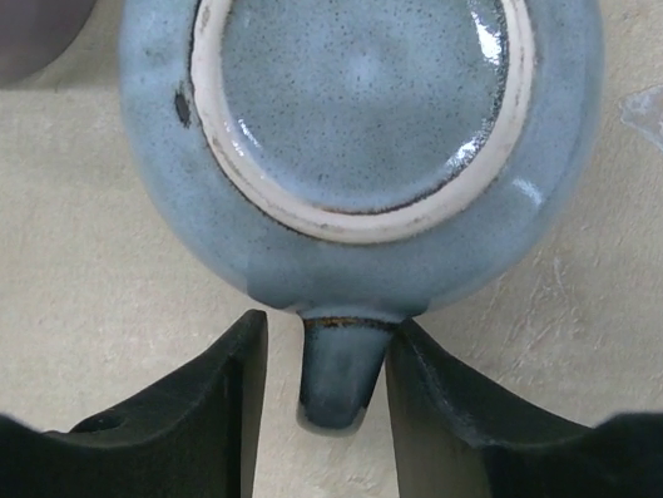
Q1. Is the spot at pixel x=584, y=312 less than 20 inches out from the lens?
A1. Yes.

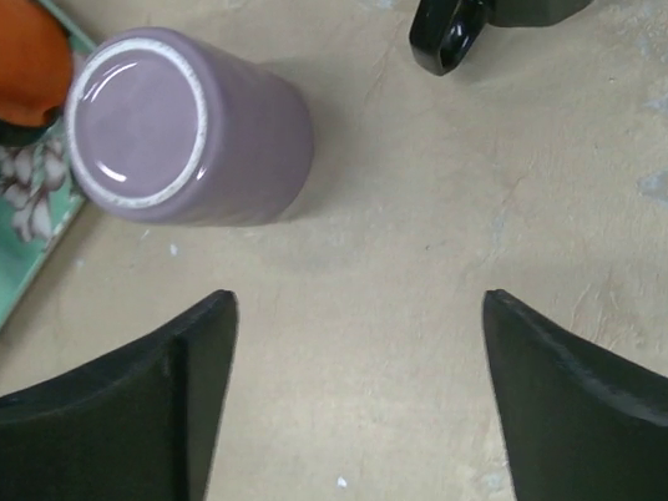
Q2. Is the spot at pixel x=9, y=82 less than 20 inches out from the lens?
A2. Yes.

